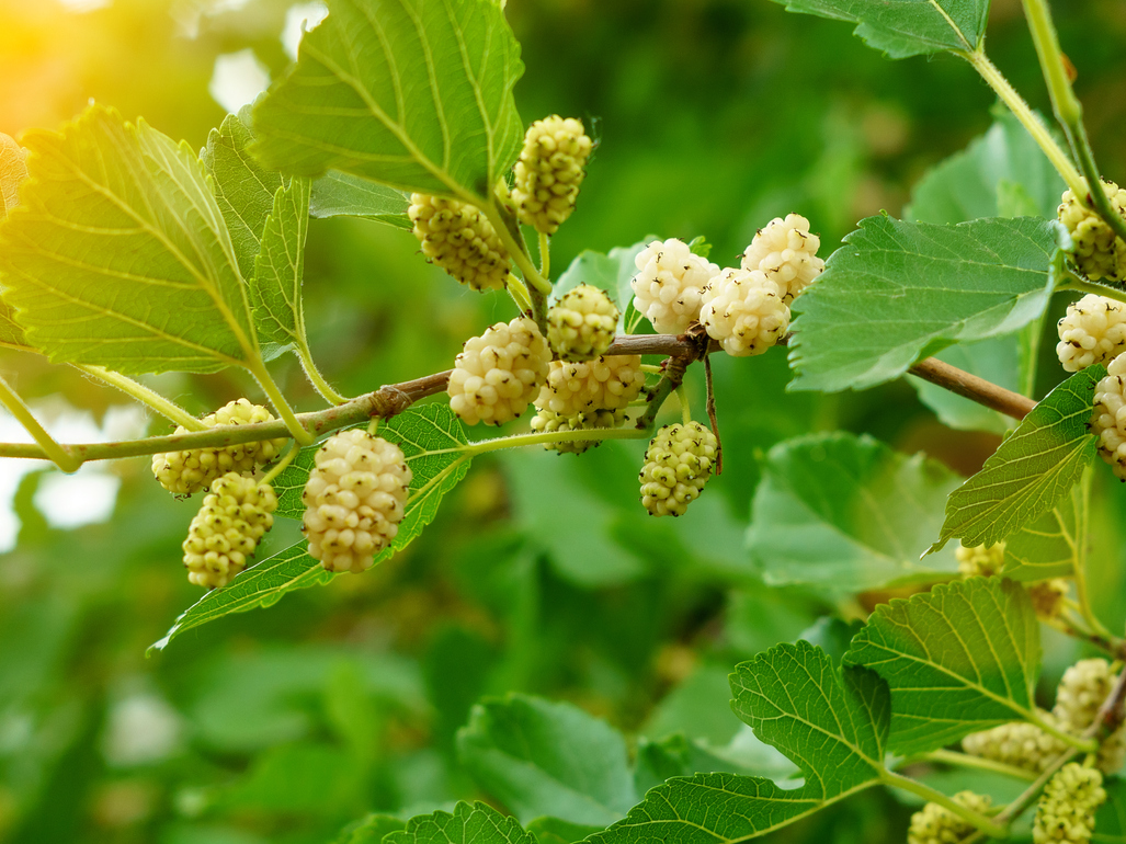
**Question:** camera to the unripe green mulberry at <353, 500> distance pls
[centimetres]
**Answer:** 21.5 cm.

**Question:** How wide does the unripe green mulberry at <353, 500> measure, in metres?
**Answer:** 0.015 m.

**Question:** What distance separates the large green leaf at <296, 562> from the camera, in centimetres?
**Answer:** 23.6 cm.

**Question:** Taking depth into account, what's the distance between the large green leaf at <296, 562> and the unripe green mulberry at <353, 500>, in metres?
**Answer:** 0.028 m.

